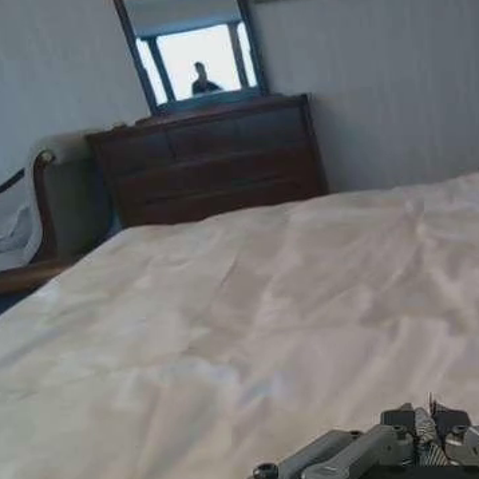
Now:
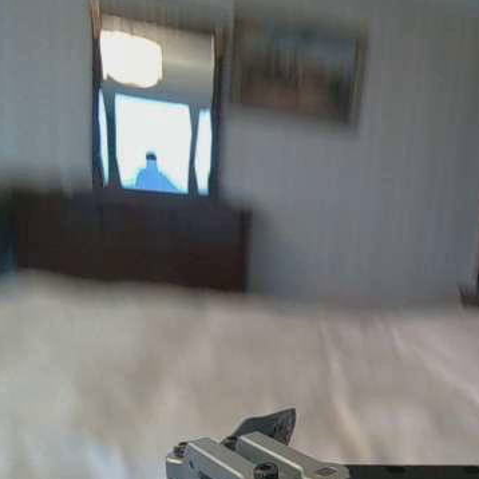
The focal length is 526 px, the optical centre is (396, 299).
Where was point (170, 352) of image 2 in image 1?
[262, 263]
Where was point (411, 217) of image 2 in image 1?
[475, 62]
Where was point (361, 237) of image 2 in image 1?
[427, 100]
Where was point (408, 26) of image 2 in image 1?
out of view
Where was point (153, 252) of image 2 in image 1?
[229, 172]
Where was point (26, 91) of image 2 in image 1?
[64, 45]
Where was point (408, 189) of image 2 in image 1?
[465, 31]
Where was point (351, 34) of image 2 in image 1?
out of view
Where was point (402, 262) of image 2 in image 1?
[476, 116]
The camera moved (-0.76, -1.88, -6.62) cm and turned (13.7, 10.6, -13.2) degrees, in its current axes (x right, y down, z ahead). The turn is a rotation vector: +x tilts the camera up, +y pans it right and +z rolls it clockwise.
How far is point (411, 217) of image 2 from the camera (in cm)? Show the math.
In image 1: (475, 62)
Lens distortion: small
Without the rotation = (475, 62) rotated by (-13.7, -10.6, 13.2) degrees = (409, 214)
Parallax in y = 214 - 217 = -3 px, too small to triangulate
Depth by eye: about 366.3 cm
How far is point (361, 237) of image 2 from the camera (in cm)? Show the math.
In image 1: (427, 100)
Lens distortion: small
Without the rotation = (427, 100) rotated by (-13.7, -10.6, 13.2) degrees = (359, 234)
Parallax in y = 234 - 237 = -3 px, too small to triangulate
Depth by eye: about 360.9 cm
